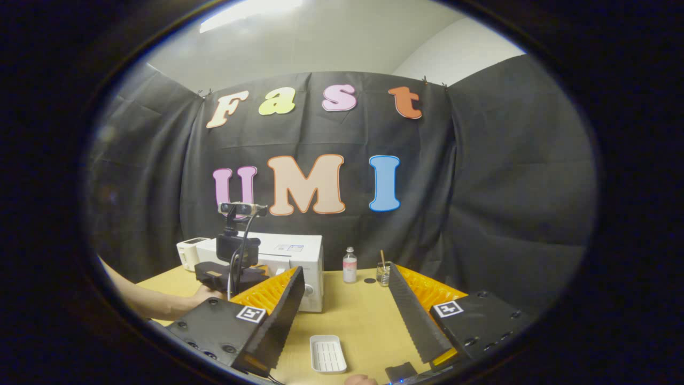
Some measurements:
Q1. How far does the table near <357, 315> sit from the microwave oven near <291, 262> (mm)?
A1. My estimate is 306 millimetres.

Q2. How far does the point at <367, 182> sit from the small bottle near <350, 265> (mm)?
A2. My estimate is 442 millimetres.

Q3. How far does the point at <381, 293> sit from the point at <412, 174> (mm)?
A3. My estimate is 667 millimetres.

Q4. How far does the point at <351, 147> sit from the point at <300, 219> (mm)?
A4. My estimate is 462 millimetres.

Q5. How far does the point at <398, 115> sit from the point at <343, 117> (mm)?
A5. My estimate is 315 millimetres.

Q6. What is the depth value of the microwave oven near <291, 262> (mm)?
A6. I'd say 406 millimetres.

